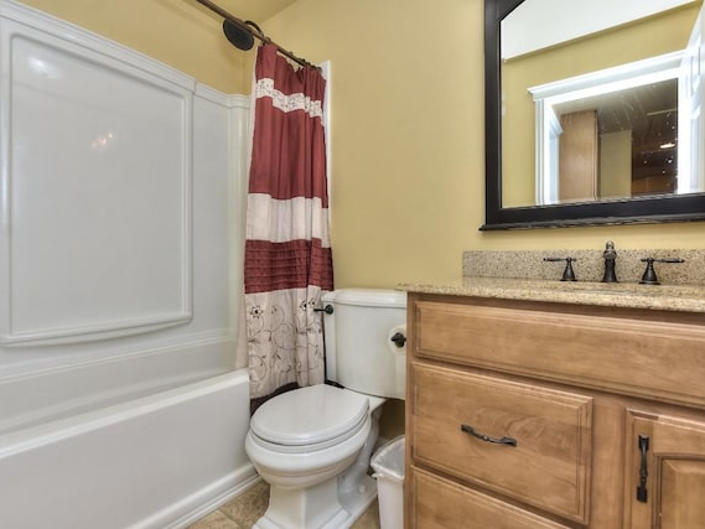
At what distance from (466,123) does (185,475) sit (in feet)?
5.53

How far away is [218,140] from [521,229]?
168 centimetres

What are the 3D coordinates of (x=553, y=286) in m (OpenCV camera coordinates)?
(0.52, 0.06, 0.92)

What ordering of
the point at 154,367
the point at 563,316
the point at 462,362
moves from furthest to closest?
the point at 154,367
the point at 462,362
the point at 563,316

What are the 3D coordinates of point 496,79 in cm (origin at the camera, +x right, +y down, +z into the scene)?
(53, -68, 131)

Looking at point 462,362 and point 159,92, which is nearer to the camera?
point 462,362

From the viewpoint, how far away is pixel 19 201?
1.39 m

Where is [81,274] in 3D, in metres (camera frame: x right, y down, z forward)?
(-1.17, 0.04, 1.54)

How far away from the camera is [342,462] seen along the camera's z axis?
44.8 inches

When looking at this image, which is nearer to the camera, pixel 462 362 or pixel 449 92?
pixel 462 362

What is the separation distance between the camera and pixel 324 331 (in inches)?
64.2

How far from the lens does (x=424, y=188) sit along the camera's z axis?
4.97 feet

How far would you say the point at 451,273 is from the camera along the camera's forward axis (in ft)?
4.76

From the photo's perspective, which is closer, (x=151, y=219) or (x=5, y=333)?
(x=5, y=333)

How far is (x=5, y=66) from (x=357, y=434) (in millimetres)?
1875

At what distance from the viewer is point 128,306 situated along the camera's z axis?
168 cm

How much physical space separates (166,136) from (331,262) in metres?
1.05

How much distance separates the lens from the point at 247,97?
2.11 meters

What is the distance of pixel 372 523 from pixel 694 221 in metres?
1.43

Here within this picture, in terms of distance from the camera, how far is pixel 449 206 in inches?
57.0

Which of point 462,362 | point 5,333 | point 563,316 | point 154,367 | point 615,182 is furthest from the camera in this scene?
point 154,367

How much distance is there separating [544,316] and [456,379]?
0.84 feet

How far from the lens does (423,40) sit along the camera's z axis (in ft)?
4.95
